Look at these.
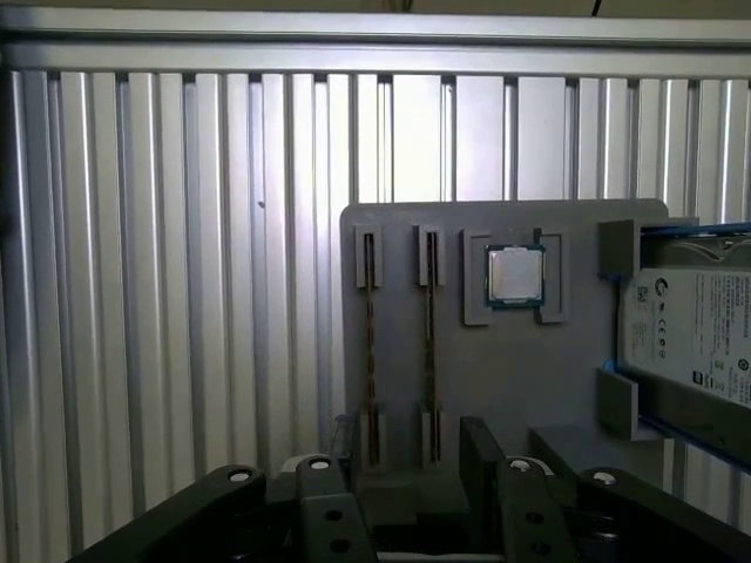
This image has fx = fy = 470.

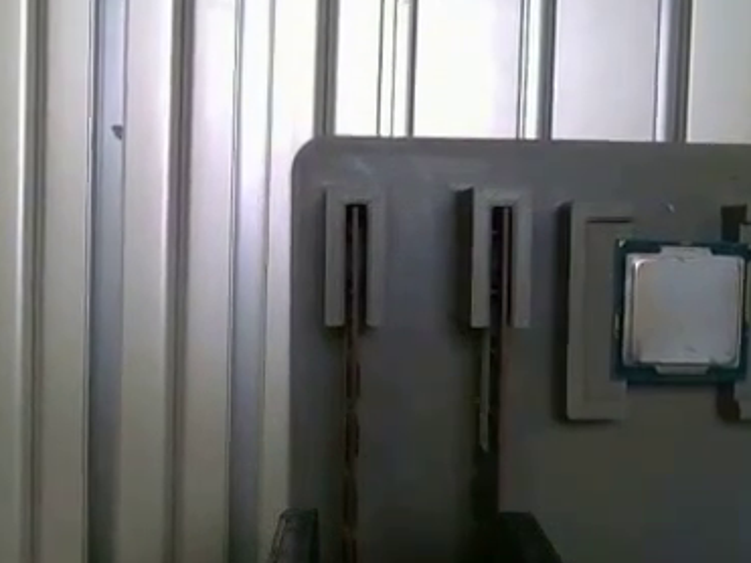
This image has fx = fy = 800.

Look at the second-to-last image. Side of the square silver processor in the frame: right.
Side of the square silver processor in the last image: right.
